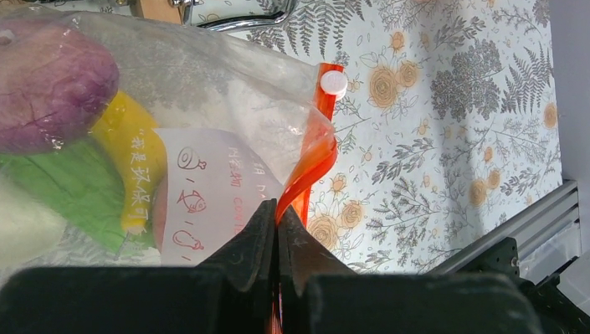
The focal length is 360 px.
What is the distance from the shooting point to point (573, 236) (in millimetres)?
651

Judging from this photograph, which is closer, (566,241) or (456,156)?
(456,156)

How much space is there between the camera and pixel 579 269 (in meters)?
0.362

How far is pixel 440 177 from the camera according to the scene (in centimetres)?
45.3

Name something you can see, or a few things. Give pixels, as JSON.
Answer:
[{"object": "orange-red zipper", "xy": [314, 156]}, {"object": "yellow banana", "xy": [130, 151]}, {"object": "purple ball", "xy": [25, 84]}, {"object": "green leaf", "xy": [68, 186]}]

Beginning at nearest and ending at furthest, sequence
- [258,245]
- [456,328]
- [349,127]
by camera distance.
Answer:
1. [456,328]
2. [258,245]
3. [349,127]

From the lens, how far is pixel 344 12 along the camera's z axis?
359 millimetres

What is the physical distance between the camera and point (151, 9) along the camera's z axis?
242 mm

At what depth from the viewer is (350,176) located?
377mm

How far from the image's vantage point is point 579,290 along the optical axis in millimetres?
362

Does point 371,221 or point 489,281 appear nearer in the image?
point 489,281

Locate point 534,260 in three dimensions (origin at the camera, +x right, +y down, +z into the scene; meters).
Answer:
(0.376, 0.147, 0.576)

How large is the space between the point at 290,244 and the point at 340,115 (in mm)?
282

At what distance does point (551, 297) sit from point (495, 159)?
0.195 m

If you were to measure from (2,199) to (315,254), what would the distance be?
238 mm

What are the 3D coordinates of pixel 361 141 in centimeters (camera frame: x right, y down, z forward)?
(7.0, -2.7, 38.2)

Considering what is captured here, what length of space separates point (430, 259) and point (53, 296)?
0.474 metres

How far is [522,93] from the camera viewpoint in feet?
1.763
